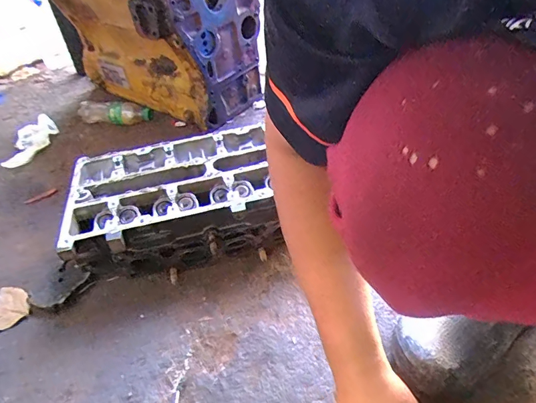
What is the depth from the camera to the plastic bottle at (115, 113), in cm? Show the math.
Edges: (77, 112), (152, 113)
Real size across the line of sight ≈ 18.5 cm
Size in pixels = √((152 − 77)² + (113 − 112)²) = 75 px
Focal length ≈ 390 px
Depth = focal length × real size ÷ size in pixels = 390 × 18.5 ÷ 75 = 96.2 cm
